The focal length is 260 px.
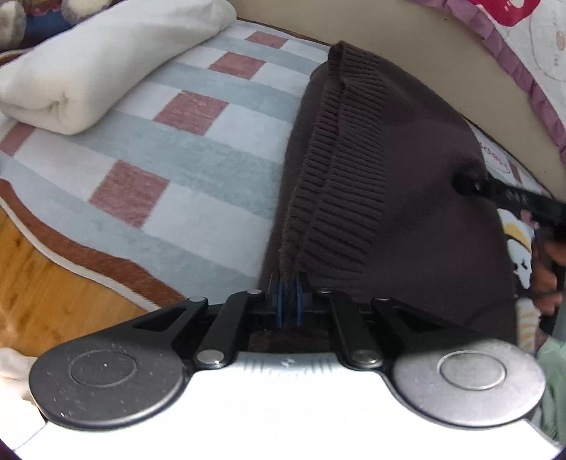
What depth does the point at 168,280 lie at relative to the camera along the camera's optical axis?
0.183 meters

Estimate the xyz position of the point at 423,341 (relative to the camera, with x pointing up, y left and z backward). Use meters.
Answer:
(-0.034, -0.043, -0.071)

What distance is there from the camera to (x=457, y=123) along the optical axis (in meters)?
0.285

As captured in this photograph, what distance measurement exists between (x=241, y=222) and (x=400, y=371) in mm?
180

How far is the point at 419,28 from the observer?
34.1 centimetres

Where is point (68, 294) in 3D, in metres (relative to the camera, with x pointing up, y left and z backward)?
(-0.048, 0.172, -0.154)

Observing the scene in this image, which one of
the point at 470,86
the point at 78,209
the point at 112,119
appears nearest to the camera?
the point at 78,209

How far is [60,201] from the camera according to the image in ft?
0.598

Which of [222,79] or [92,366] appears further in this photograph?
[222,79]

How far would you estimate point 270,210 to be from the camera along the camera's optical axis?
23.2cm

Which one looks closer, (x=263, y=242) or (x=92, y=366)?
(x=92, y=366)

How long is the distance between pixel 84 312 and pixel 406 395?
21.0 centimetres

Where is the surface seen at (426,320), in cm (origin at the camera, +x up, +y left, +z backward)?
(-3.3, -5.2, -8.6)

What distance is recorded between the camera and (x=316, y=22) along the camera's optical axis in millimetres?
402

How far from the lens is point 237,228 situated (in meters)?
0.217

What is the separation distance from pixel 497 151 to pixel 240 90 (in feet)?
1.910

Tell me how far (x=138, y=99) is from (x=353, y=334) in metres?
0.334

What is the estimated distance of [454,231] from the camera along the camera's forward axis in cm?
22.0

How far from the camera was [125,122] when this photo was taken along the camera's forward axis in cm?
23.9

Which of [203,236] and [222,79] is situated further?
[222,79]

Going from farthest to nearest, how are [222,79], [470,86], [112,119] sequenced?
[470,86], [222,79], [112,119]

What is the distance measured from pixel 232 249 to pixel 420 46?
50.4cm

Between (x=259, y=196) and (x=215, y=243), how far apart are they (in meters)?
0.060
